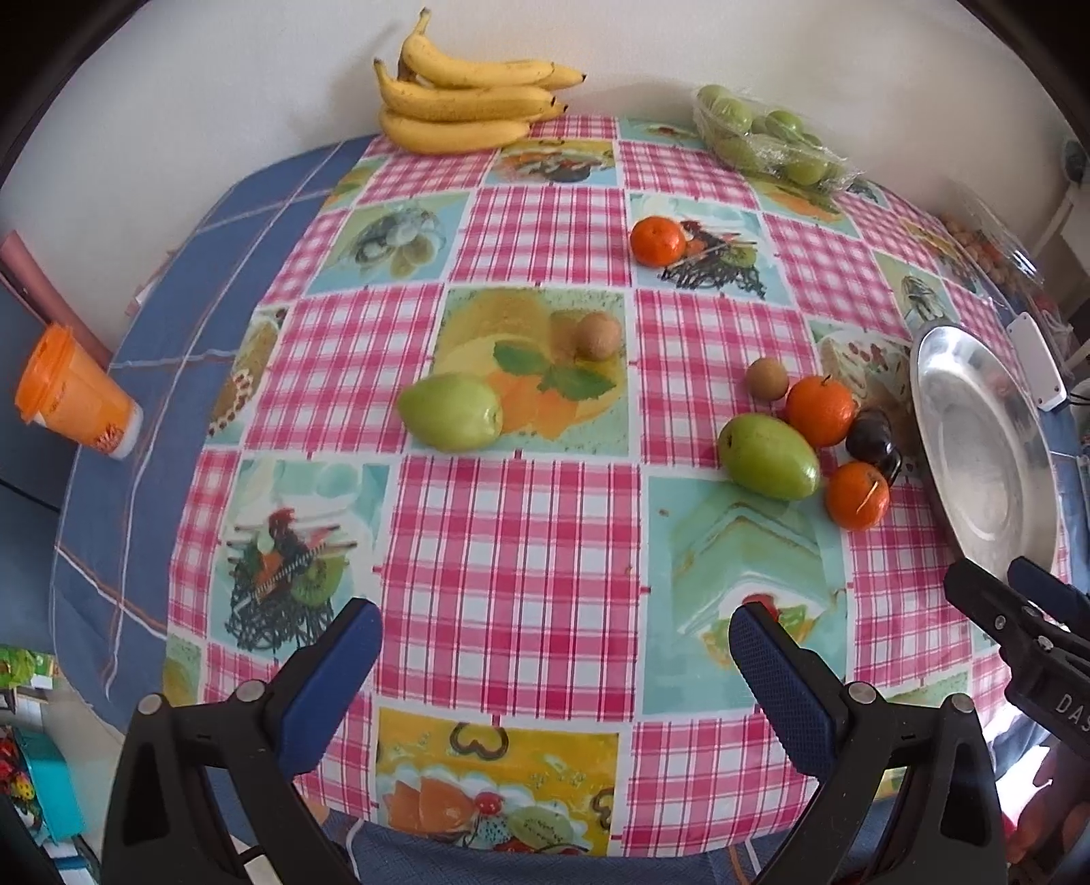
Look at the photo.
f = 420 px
Which object is smaller, the green mango located at <766, 456> or the small brown fruit located at <599, 333>, in terms of real physical size?
Answer: the small brown fruit
Toward which side of the frame must the green mango located at <766, 456> be moved to get to the small brown fruit located at <599, 333>? Say left or right.
Answer: left
